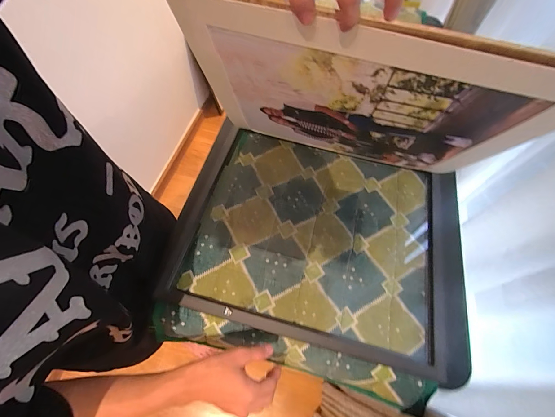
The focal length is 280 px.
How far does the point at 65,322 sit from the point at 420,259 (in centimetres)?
57.3

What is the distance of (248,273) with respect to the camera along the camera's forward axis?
53.2 centimetres

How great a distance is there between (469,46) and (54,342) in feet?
1.47

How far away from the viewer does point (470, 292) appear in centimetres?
54.7

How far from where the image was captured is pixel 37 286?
21.7 cm

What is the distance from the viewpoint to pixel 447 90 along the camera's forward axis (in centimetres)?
31.4

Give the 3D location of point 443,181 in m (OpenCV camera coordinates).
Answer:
(0.380, -0.061, 0.632)

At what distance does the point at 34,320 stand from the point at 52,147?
0.15m

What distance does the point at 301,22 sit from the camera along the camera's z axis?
27.2 cm

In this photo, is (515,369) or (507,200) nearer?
(515,369)

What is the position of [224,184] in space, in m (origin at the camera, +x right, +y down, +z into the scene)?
(-0.120, -0.053, 0.621)

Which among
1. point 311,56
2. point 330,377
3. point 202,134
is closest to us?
point 311,56

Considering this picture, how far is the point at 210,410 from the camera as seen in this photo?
1.06 m

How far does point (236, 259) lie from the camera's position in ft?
1.78

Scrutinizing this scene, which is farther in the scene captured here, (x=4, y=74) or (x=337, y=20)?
(x=337, y=20)

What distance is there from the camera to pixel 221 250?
0.55 metres

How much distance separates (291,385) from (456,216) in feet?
3.03

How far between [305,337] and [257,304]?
10.1 cm

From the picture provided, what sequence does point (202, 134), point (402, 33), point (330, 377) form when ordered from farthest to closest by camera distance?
point (202, 134)
point (330, 377)
point (402, 33)

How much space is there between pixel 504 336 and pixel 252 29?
625 millimetres

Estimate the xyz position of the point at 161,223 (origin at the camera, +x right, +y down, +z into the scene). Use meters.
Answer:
(-0.253, 0.032, 0.602)

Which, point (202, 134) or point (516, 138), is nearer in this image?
point (516, 138)

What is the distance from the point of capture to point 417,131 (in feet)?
1.39
